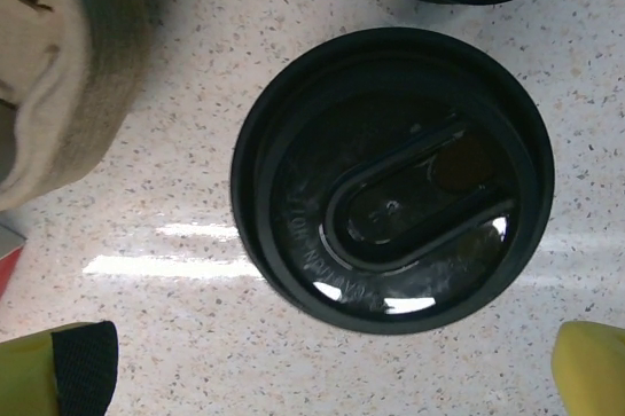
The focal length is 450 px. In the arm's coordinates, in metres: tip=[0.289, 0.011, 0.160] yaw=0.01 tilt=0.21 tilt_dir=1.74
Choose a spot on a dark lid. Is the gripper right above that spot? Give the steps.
Dark lid: pixel (393, 164)
Where the gripper would land: (332, 280)
Gap right in the image ≈ 0.015 m
Gap up in the image ≈ 0.033 m
Image right, in the arm's axes = (cos(yaw), sin(yaw)) = (cos(0.01), sin(0.01)) = (1.000, 0.010)
Image up, in the arm's axes = (-sin(yaw), cos(yaw)) = (-0.010, 1.000)
Move = gap right × image right + gap up × image up = 0.015 × (1.000, 0.010) + 0.033 × (-0.010, 1.000) = (0.015, 0.033) m
Goal = tip + move = (0.289, 0.011) + (0.015, 0.033) = (0.304, 0.044) m
Distance to move = √(0.015² + 0.033²) = 0.036 m
Lined up (within 0.02 m)? 0.036 ≥ 0.02, so no
